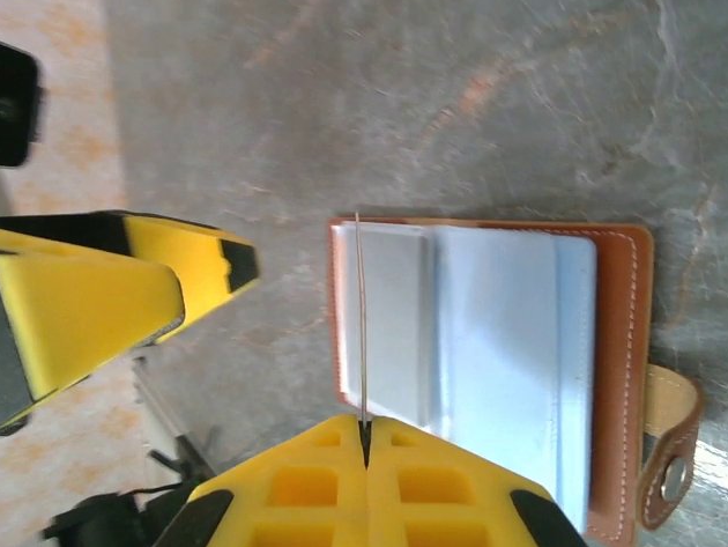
[INFO] sensor-to-pixel (0, 221) distance: 6.3 inches.
[INFO] spatial distance pixel (54, 148) to pixel (0, 221): 19.9 inches.
[INFO] nearer of pixel (436, 16) and pixel (299, 63): Pixel (436, 16).
